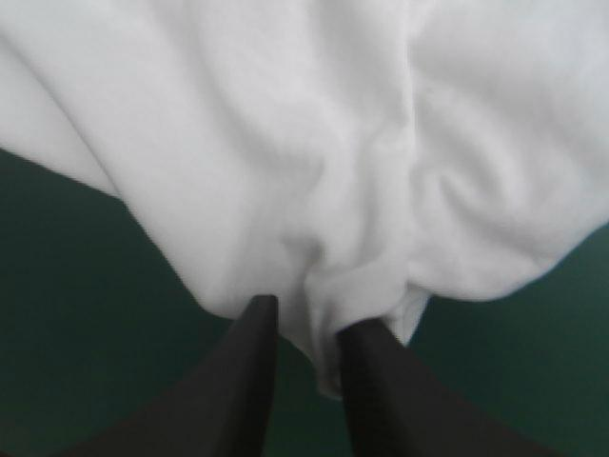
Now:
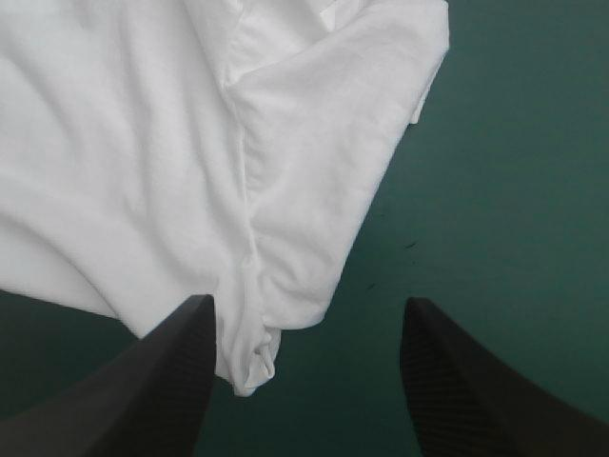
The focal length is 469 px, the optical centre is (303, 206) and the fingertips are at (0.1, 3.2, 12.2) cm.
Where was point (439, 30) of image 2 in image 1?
out of view
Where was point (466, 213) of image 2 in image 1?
out of view
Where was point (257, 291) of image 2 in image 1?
[406, 206]
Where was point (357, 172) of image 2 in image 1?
out of view
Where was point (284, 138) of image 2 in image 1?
out of view
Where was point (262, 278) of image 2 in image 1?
[420, 179]
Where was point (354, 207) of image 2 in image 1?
out of view
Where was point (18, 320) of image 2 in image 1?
out of view
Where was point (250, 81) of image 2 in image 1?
out of view
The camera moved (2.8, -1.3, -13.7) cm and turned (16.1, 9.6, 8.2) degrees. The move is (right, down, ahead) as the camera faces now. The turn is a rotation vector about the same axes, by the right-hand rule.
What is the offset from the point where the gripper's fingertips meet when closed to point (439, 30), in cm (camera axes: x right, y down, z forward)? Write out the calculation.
Same point in image 1: out of view, so can't triangulate
Depth by eye ≈ 24.1 cm
Right of the camera ≈ 6.9 cm
Down from the camera ≈ -8.9 cm
From the fingertips = (right, down, depth) − fingertips = (6.9, -8.9, 24.1) − (0.1, 3.2, 12.2) = (6.8, -12.1, 11.9) cm
Between the fingers? no
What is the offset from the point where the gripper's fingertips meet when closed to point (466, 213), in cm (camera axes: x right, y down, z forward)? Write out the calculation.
Same point in image 1: out of view, so can't triangulate
Depth by eye ≈ 26.1 cm
Right of the camera = (x − centre x) × depth / focal length = (466 − 303) × 26.1 / 469 = 9.1 cm
Down from the camera = (y − centre y) × depth / focal length = (213 − 206) × 26.1 / 469 = 0.4 cm
From the fingertips = (right, down, depth) − fingertips = (9.1, 0.4, 26.1) − (0.1, 3.2, 12.2) = (9.0, -2.8, 13.9) cm
Between the fingers? no
